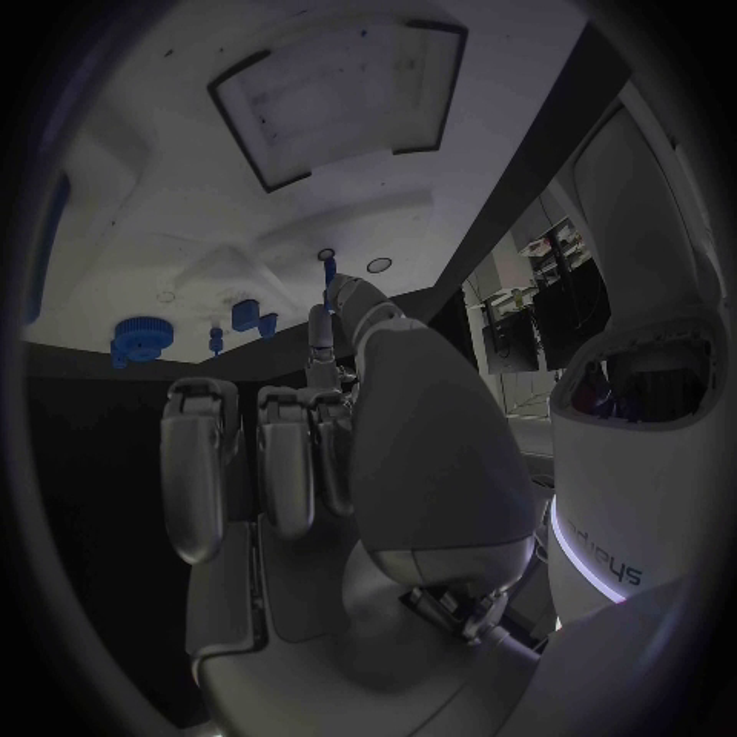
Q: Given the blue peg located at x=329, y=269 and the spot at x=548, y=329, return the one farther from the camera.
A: The spot at x=548, y=329
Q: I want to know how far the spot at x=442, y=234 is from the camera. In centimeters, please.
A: Around 15.1 centimeters
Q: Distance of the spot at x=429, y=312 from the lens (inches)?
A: Around 16.4 inches
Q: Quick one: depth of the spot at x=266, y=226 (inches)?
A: Around 3.9 inches
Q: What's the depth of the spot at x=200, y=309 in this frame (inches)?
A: Around 5.8 inches
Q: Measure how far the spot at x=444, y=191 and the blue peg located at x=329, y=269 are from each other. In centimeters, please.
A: Around 8.5 centimeters
